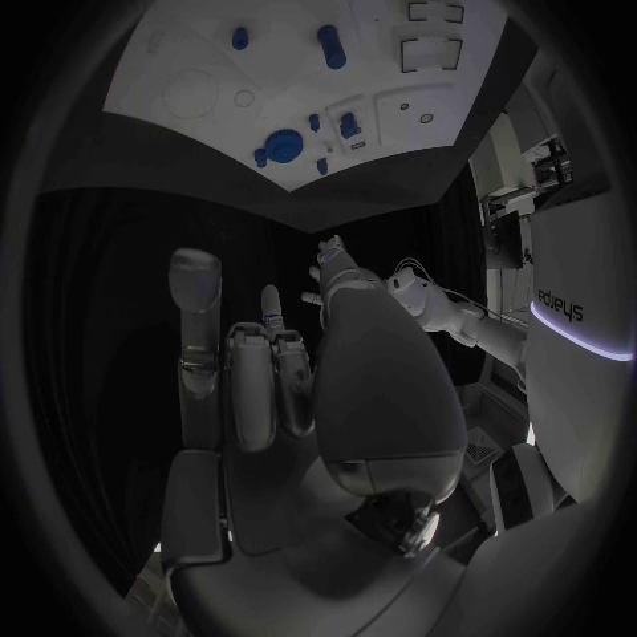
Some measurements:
<question>what depth is the point at (x=352, y=163) at
(in cm)</question>
<answer>32.2</answer>
<question>what depth is the point at (x=336, y=220) at
(in cm)</question>
<answer>69.8</answer>
<question>what depth is the point at (x=357, y=185) at
(in cm)</question>
<answer>42.6</answer>
<question>what depth is the point at (x=230, y=137) at
(in cm)</question>
<answer>18.7</answer>
<question>what depth is the point at (x=441, y=157) at
(in cm)</question>
<answer>28.3</answer>
<question>what depth is the point at (x=349, y=136) at
(in cm)</question>
<answer>19.4</answer>
